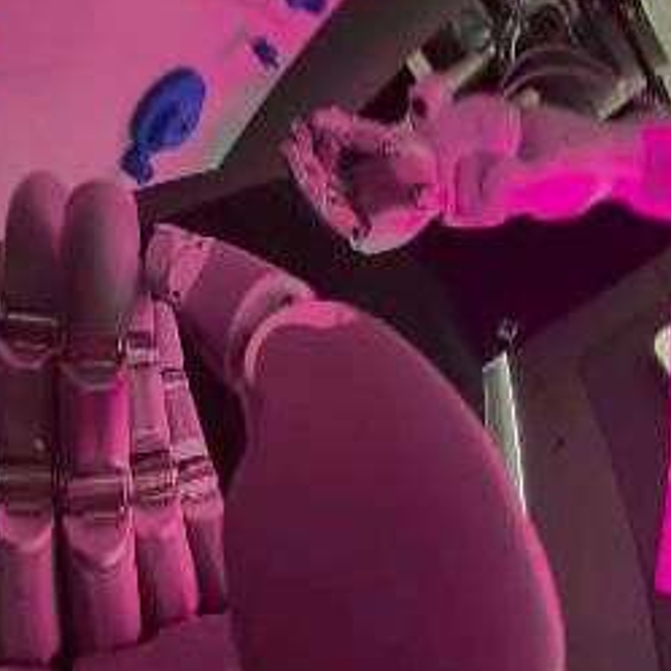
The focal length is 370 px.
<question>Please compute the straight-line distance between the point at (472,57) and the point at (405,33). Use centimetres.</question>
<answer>about 121.1 cm</answer>
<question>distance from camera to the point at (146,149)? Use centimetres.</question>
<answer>about 22.6 cm</answer>
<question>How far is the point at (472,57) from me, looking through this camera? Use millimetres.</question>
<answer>about 1435 mm</answer>
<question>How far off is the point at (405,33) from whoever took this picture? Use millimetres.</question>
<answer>about 518 mm</answer>
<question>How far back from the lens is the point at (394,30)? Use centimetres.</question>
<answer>about 47.3 cm</answer>
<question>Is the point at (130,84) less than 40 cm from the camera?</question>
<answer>yes</answer>
